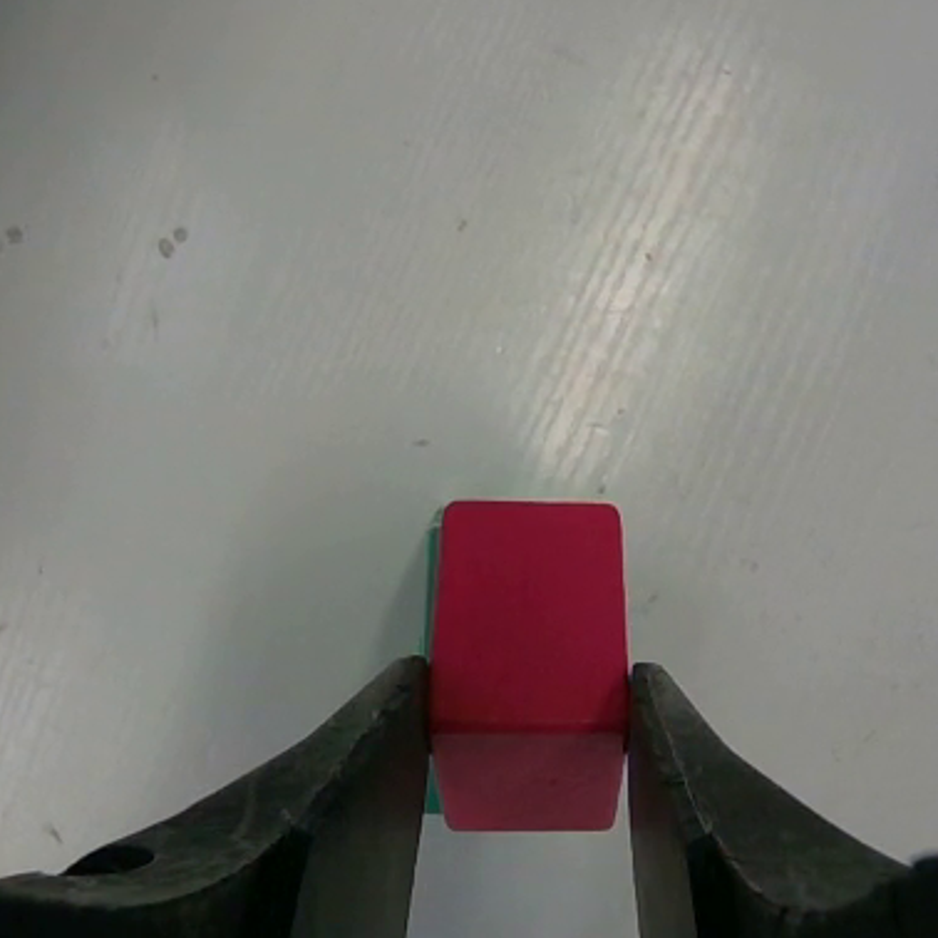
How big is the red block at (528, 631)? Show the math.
True size ≈ 5.6 cm
Edge pixels: (528, 502), (528, 827)
Size in the image = 827 - 502 = 325 px
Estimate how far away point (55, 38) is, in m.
0.25
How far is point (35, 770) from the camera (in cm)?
26.6
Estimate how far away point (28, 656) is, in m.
0.26
